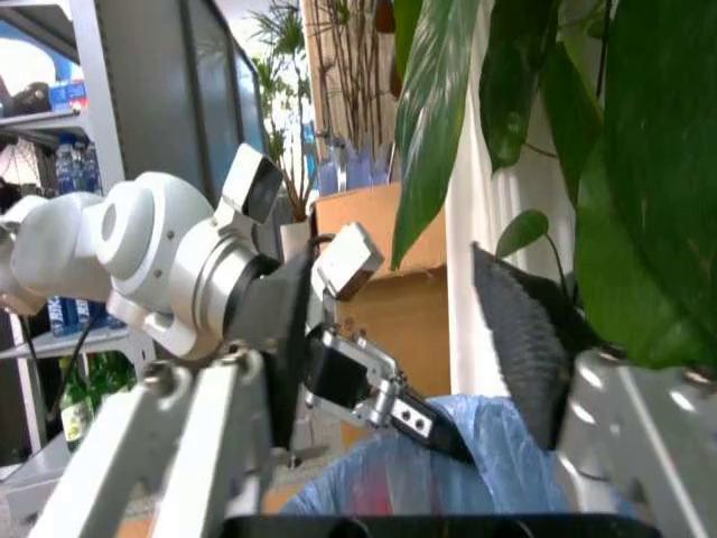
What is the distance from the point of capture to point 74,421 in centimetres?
112.6

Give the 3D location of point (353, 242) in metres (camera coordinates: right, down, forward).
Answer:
(-0.001, -0.016, 0.270)

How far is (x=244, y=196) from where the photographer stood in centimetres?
29.9

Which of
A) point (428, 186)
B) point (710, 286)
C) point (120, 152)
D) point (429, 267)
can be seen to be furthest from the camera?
point (120, 152)

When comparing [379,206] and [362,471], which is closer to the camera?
[362,471]

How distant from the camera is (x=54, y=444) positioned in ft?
3.956

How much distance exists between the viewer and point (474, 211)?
0.734 metres

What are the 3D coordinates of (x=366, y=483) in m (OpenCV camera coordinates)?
(0.009, 0.111, 0.251)

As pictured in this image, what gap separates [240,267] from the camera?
0.959 feet

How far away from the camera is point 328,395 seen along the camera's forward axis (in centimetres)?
24.9

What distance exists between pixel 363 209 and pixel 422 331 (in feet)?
0.921

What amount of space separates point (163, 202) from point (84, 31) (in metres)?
1.055

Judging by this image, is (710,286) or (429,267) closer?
(710,286)

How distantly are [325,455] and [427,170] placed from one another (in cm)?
87.0

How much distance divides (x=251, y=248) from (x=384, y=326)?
656 mm

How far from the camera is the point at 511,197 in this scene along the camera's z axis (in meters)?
0.670

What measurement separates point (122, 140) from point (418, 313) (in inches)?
37.79

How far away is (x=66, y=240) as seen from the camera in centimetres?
33.5

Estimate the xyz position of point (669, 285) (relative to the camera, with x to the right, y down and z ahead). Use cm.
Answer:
(19.9, 0.7, 22.6)

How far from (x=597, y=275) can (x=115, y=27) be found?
1381mm

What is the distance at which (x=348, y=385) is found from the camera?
25.0 cm

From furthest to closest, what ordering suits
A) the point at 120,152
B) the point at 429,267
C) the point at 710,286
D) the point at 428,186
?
the point at 120,152
the point at 429,267
the point at 428,186
the point at 710,286

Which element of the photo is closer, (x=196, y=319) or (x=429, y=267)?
(x=196, y=319)
